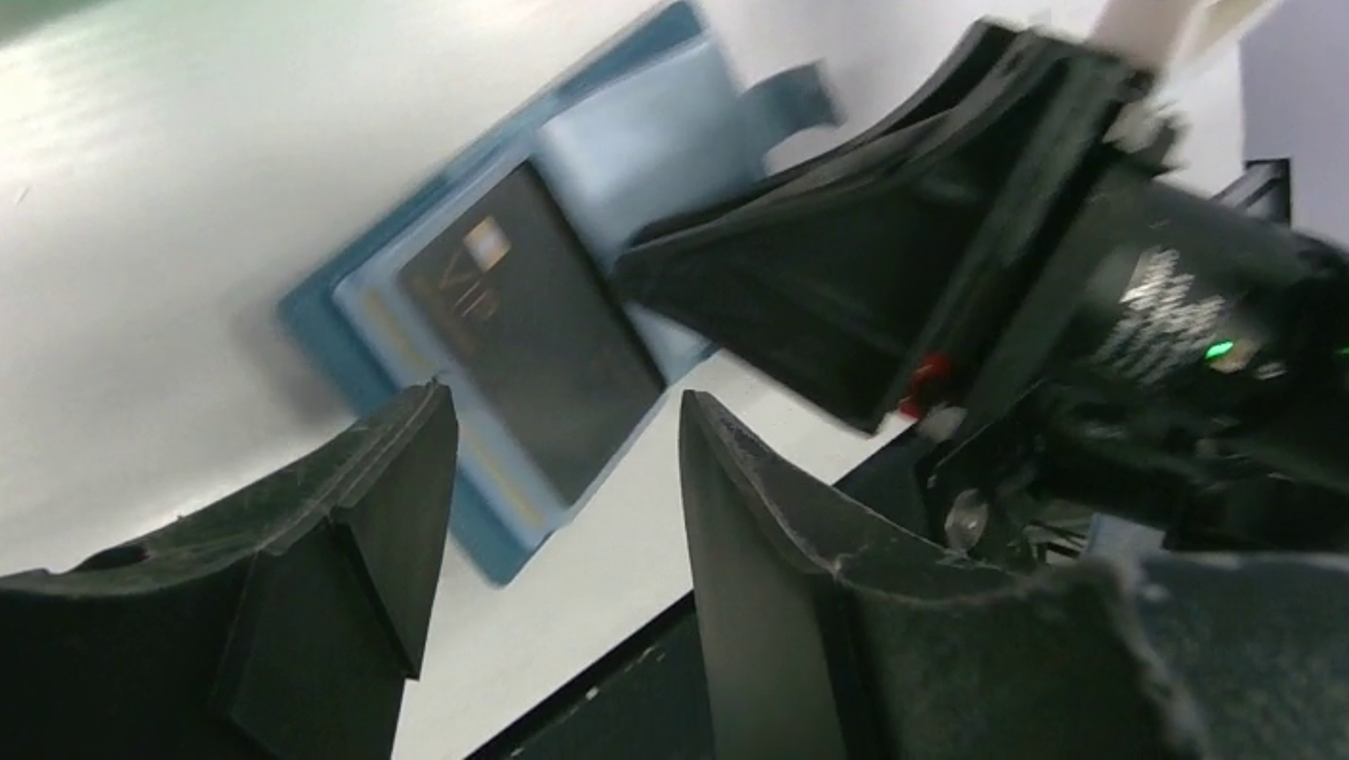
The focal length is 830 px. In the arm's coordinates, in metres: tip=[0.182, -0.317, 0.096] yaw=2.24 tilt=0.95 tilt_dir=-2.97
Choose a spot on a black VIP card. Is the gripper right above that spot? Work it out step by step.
Black VIP card: at (502, 281)
Spot straight below the gripper: (417, 353)
Error right in the image ≈ 0.024 m
Error up in the image ≈ 0.016 m
Image right, in the arm's axes = (cos(yaw), sin(yaw)) = (cos(2.24), sin(2.24)) = (-0.620, 0.784)
Image up, in the arm's axes = (-sin(yaw), cos(yaw)) = (-0.784, -0.620)
Move = error right × image right + error up × image up = 0.024 × (-0.620, 0.784) + 0.016 × (-0.784, -0.620) = (-0.027, 0.009) m
Goal = tip + move = (0.182, -0.317) + (-0.027, 0.009) = (0.155, -0.308) m
Length of the move = √((-0.027)² + 0.009²) = 0.028 m
Lined up (within 0.02 m)? 0.028 ≥ 0.02, so no
